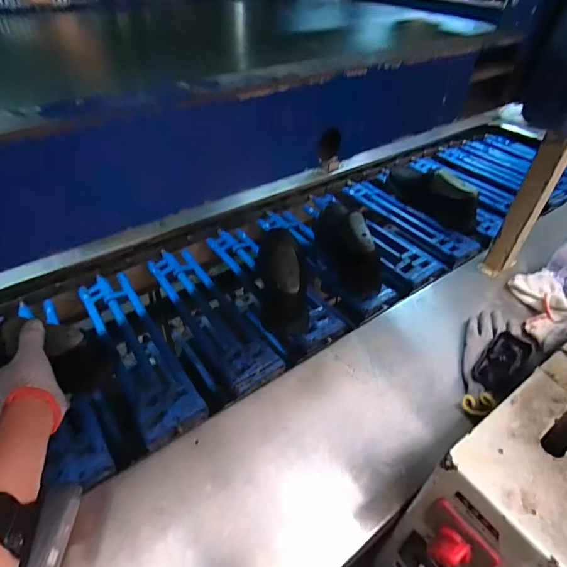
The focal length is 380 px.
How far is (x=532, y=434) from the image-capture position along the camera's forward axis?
353 mm

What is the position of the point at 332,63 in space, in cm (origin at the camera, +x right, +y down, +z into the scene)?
(3.9, -17.3, 30.0)

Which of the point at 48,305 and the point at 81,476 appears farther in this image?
the point at 48,305

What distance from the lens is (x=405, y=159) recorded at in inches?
48.25

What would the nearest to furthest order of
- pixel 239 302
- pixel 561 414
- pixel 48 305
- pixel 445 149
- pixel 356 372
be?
pixel 561 414 < pixel 356 372 < pixel 48 305 < pixel 239 302 < pixel 445 149

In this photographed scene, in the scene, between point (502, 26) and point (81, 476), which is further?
point (81, 476)

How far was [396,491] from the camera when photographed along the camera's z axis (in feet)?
1.503

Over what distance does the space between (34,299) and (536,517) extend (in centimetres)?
83.3

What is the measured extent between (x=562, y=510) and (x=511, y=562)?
0.201 feet

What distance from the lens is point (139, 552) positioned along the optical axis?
40.8 cm

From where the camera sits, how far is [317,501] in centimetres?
45.5

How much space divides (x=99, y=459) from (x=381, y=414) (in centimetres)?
38.6

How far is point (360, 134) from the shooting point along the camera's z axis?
0.352 m

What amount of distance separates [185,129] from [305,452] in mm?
409

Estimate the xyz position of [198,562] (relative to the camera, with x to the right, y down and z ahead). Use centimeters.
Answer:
(-9.2, 30.0, 40.8)

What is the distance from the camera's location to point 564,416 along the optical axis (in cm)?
36.9

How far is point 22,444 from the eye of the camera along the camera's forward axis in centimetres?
39.4

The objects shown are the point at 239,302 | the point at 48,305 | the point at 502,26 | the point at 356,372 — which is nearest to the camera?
the point at 502,26

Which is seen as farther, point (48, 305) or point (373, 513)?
point (48, 305)

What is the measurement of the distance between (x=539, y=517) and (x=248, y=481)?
0.299 m

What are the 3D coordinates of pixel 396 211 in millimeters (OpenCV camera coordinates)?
(291, -185, 979)

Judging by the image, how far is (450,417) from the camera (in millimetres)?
520

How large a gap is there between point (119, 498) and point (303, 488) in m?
0.227
